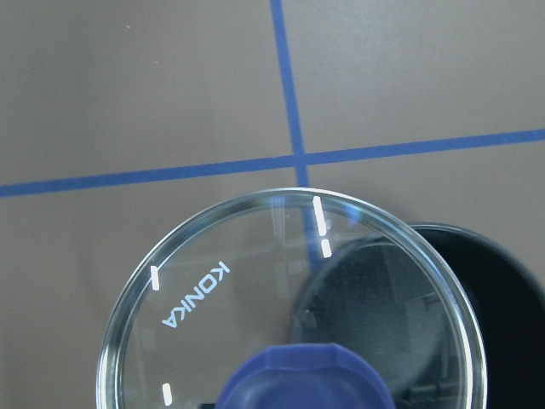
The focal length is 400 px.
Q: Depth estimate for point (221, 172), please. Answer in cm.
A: 33.6
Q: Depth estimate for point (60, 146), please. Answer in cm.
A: 33.3
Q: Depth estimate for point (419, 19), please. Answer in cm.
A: 35.1
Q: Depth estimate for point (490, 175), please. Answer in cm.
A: 34.2
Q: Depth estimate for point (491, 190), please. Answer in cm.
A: 34.1
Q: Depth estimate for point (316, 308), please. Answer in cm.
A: 26.0
